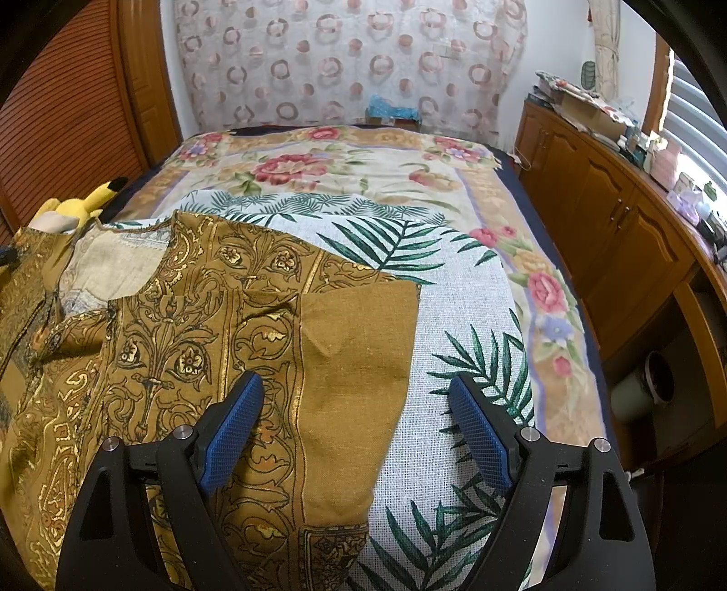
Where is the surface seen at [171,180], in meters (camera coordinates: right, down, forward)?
(-0.692, -0.456, 0.812)

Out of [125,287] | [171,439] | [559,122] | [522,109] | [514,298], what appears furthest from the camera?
[522,109]

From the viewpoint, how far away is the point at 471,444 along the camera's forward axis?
8.4 cm

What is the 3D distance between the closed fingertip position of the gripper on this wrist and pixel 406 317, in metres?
0.038

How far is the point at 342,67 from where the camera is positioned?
1.271 meters

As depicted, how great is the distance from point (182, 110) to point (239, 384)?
235.0cm

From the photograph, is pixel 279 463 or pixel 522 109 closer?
pixel 279 463

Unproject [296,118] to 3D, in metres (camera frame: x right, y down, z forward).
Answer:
(-0.400, -1.227, 1.557)

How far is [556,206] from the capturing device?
1.136m

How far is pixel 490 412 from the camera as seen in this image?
8.1 cm

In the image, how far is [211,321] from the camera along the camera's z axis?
13.5cm

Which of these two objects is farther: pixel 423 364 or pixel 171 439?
pixel 423 364

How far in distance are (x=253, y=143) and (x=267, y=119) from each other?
0.821 meters

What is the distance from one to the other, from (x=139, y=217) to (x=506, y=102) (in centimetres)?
205.0

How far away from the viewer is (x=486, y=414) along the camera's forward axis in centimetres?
8.0

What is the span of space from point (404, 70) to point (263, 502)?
6.290 feet

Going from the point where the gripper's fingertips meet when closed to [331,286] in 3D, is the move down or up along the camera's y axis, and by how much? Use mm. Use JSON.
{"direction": "up", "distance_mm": 45}

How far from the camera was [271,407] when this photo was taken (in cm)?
10.6

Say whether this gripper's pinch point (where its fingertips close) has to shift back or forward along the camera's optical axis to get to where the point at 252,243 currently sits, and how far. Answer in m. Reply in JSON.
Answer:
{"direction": "forward", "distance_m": 0.039}

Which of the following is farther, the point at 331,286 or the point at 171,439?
the point at 331,286

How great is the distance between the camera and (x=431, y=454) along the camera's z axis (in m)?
0.099

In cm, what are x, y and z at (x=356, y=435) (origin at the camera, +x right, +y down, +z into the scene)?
(0.0, 5.1, 9.8)

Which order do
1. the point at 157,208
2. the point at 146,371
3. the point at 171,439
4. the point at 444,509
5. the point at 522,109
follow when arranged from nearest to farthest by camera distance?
the point at 171,439
the point at 444,509
the point at 146,371
the point at 157,208
the point at 522,109

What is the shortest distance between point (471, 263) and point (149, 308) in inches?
8.03

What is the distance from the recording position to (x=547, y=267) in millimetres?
551

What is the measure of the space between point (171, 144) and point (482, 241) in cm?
213.3

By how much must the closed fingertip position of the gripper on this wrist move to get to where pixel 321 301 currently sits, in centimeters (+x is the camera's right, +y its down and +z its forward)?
(-1.8, -3.6, 0.9)
